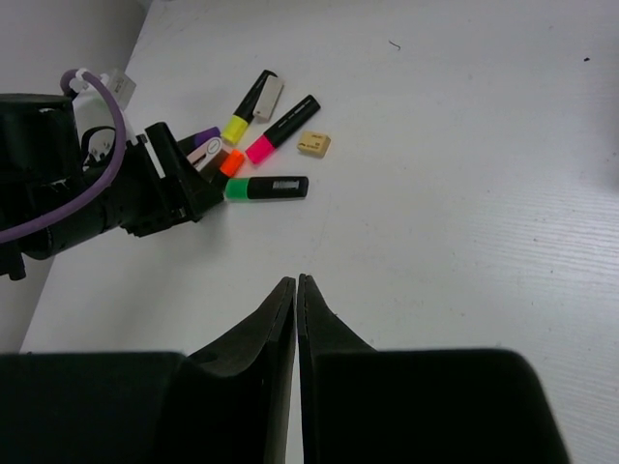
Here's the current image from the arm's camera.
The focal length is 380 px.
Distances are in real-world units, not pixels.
straight-line distance the point at x=180, y=81 to the point at x=195, y=263:
30.6 centimetres
real distance the point at x=45, y=348 to the point at x=4, y=150:
43.2 centimetres
front-most of the point at x=180, y=81, the point at x=195, y=263:
the point at x=195, y=263
spatial distance the point at x=186, y=117 to the point at x=487, y=130:
41.3 centimetres
the point at x=186, y=117 distance from lens:
56.0 centimetres
measured depth of the point at x=45, y=348:
56.7 centimetres
the point at x=487, y=130 depth (from camera):
35.1 centimetres
the point at x=501, y=99 or the point at x=4, y=150 in front:
the point at x=4, y=150
